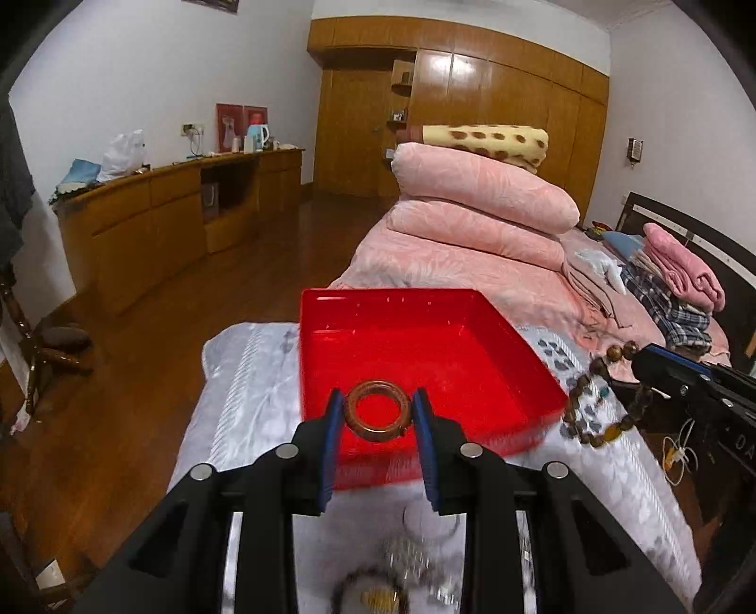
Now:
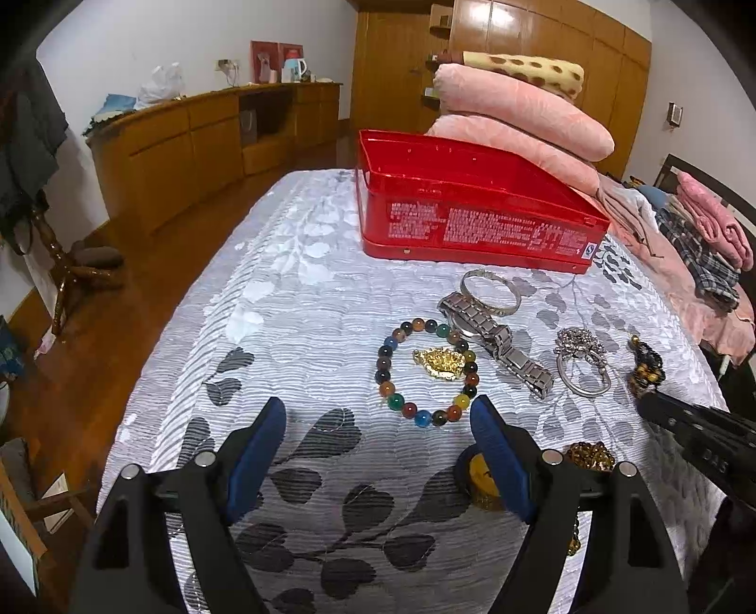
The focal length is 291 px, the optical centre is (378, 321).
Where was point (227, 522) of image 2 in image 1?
on the gripper
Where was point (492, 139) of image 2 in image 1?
[452, 227]
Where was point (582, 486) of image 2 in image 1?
on the gripper
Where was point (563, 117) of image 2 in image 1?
[527, 194]
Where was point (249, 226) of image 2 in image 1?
[201, 439]
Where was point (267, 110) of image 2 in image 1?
[230, 181]
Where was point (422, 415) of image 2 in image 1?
out of view
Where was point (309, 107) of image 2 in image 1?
[271, 176]
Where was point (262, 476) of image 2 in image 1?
on the gripper
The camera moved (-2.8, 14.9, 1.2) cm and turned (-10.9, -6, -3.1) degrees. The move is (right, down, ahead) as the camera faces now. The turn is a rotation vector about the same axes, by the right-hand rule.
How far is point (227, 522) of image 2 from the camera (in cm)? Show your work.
In image 1: it moves with the camera, so can't triangulate
Depth by eye ≈ 5.4 cm
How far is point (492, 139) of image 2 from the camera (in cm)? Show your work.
In image 1: (452, 227)
Lens distortion: too large to triangulate
Depth by eye ≈ 74.6 cm
